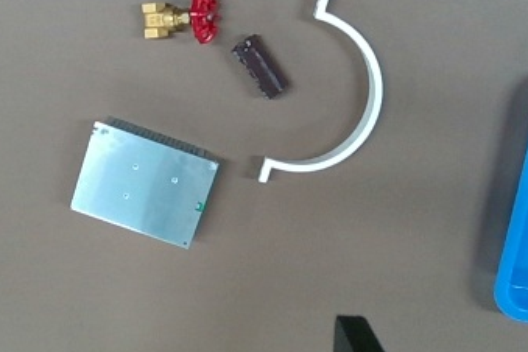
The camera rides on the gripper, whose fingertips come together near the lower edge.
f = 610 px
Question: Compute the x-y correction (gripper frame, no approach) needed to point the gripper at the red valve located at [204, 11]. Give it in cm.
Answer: right 2.0 cm and up 12.8 cm

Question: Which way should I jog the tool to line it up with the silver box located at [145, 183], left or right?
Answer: left

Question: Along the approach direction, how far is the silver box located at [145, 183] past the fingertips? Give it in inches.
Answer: 17.5 in

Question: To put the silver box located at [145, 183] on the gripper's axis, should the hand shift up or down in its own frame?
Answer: down

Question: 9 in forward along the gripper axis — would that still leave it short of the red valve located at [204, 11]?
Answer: yes

